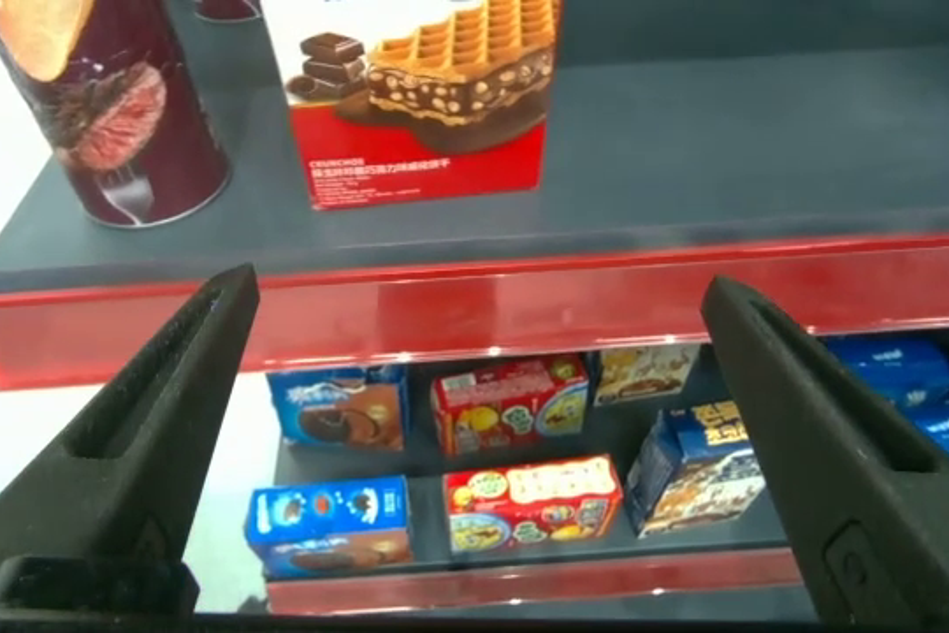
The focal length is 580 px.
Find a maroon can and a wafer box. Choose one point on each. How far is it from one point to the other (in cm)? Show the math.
Maroon can: pixel (92, 53), depth ≈ 19.1 cm
Wafer box: pixel (417, 78), depth ≈ 20.2 cm
Gap in the image plane ≈ 10.9 cm
Depth gap = 20.2 - 19.1 = 1.1 cm
Distance = √(gap in the image plane² + depth gap²) = √(10.9² + 1.1²) = 11.0 cm
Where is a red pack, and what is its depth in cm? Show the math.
Location: (514, 403)
Opposite edges: (435, 421), (588, 387)
Span in the image = √((588 - 435)² + (421 - 387)²) = 157 px
True span ≈ 15.3 cm
Depth = focal length × true span / span in the image = 580 × 15.3 / 157 = 56.5 cm
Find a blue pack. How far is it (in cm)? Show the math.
Location: (322, 528)
Opposite edges: (245, 535), (406, 521)
Span in the image = √((406 - 245)² + (535 - 521)²) = 162 px
True span ≈ 13.5 cm
Depth = focal length × true span / span in the image = 580 × 13.5 / 162 = 48.3 cm
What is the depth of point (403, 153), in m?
0.22
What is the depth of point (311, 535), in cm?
47.8
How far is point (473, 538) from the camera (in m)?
0.51
